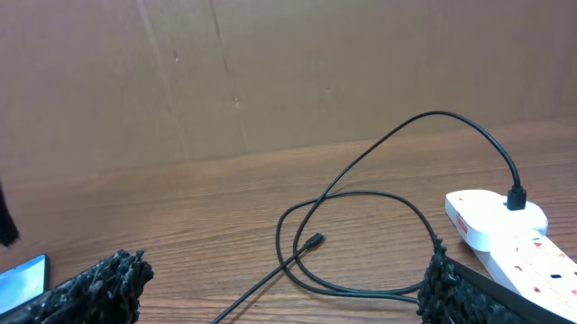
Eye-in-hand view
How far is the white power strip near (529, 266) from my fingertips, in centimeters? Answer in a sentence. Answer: The straight-line distance between the gripper tips and the white power strip near (529, 266) is 27.4 cm.
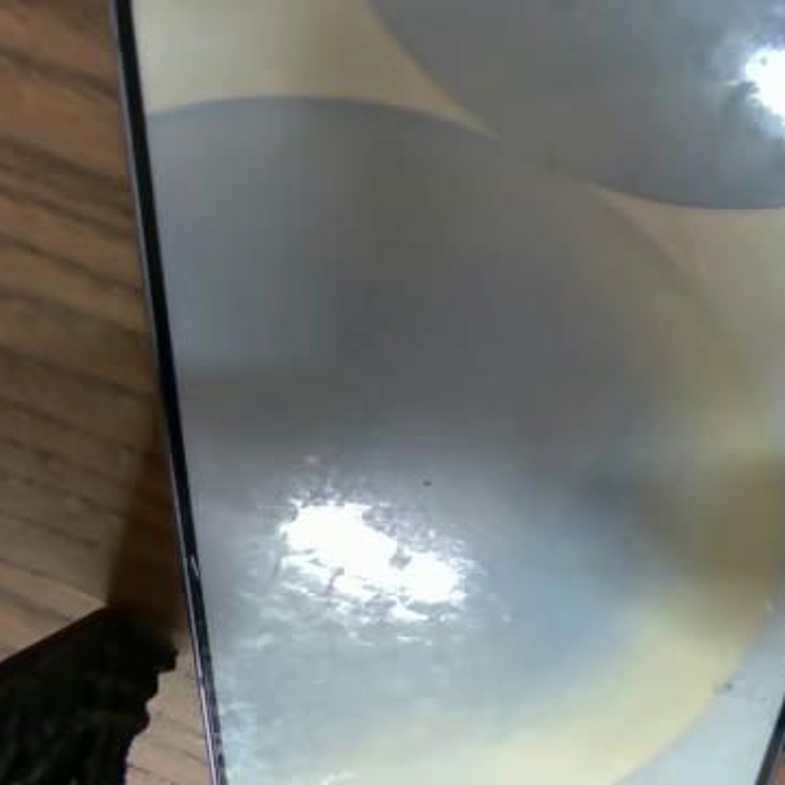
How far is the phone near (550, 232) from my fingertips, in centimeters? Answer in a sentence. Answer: The straight-line distance between the gripper tips and the phone near (550, 232) is 5.6 cm.
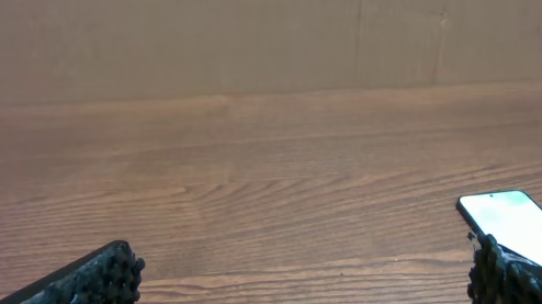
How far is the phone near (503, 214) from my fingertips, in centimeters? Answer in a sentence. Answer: The straight-line distance between the gripper tips and the phone near (503, 214) is 31.6 cm.
